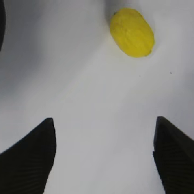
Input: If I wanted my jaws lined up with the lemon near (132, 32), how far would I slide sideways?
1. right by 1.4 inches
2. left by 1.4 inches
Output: 1
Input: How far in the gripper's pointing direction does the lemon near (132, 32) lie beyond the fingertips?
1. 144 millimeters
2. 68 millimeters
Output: 1
